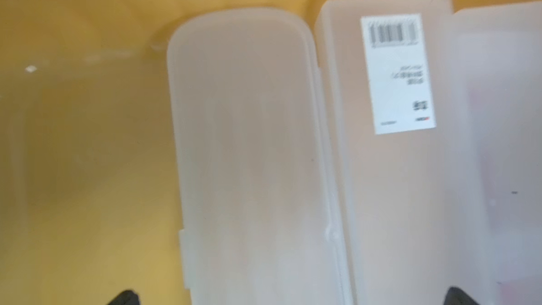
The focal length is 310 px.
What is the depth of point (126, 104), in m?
0.162
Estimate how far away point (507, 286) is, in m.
0.157
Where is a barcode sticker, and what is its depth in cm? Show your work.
Position in the image: (402, 99)
Opposite edges: (390, 15), (405, 131)
Span in pixels = sqrt((405 - 390)^2 + (131 - 15)^2) = 117 px
Actual span ≈ 5.6 cm
Distance from the camera = focal length * actual span / span in pixels = 310 * 5.6 / 117 = 14.8 cm
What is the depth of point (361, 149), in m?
0.151
